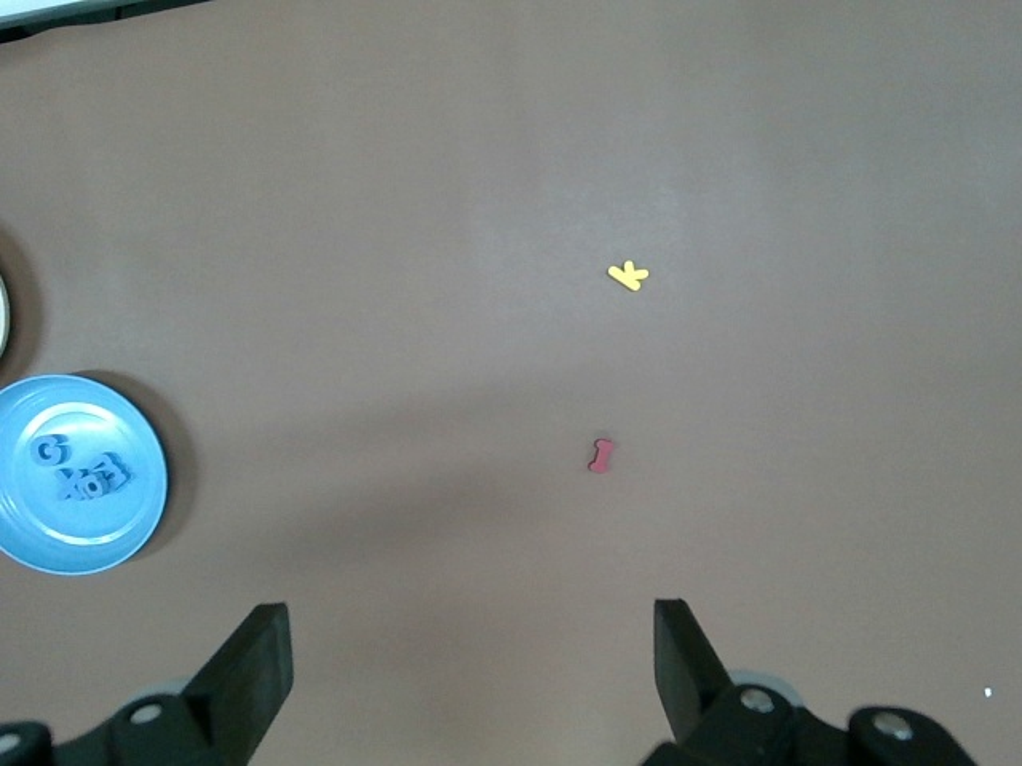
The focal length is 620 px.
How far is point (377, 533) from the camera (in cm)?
61.8
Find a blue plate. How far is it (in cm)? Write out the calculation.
Pixel: (83, 466)
Opposite edges: (83, 379), (83, 573)
Apparent span = 573 - 379 = 194 px
Real span ≈ 19.4 cm
Depth = focal length · real span / apparent span = 620 · 19.4 / 194 = 62.0 cm
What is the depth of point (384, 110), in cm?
57.3
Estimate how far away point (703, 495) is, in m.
0.609
